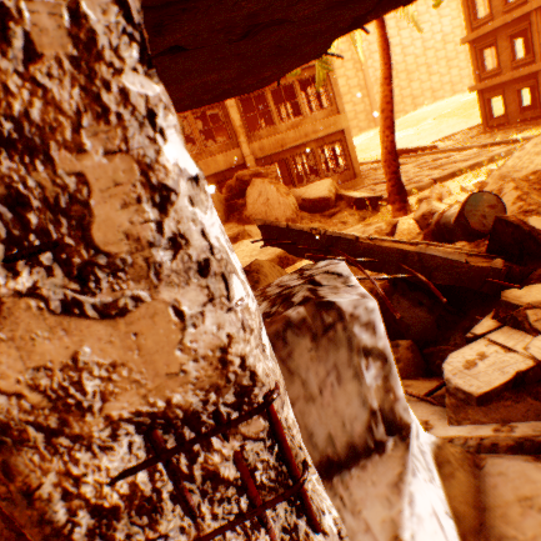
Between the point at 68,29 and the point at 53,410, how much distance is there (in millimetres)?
593

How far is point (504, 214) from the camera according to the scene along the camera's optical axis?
15.7 feet

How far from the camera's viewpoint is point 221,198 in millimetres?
13853

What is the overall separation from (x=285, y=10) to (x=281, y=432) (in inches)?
104

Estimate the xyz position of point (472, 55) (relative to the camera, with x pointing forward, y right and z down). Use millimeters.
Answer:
(26666, 13508, -14293)

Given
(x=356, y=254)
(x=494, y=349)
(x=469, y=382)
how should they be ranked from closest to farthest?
1. (x=469, y=382)
2. (x=494, y=349)
3. (x=356, y=254)

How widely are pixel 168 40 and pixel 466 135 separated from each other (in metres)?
33.2

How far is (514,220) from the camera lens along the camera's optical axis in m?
4.48

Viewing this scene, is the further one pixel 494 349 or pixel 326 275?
pixel 494 349

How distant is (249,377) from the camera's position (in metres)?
0.79

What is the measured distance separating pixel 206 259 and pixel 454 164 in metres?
18.1

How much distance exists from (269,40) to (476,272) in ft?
9.23

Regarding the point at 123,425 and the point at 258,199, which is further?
the point at 258,199

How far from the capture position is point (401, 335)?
484 cm

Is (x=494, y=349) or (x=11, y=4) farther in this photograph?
(x=494, y=349)

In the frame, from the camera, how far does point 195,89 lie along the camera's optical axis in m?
4.04

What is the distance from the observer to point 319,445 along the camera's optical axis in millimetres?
1639

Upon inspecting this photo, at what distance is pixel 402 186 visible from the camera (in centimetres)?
1134

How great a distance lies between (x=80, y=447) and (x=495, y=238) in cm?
510

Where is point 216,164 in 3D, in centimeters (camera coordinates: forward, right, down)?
(1762, -233, -463)

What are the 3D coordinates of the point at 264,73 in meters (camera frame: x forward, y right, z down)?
(4.31, -0.06, -2.10)

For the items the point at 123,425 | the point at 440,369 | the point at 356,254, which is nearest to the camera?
the point at 123,425

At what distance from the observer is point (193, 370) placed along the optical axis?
731 millimetres
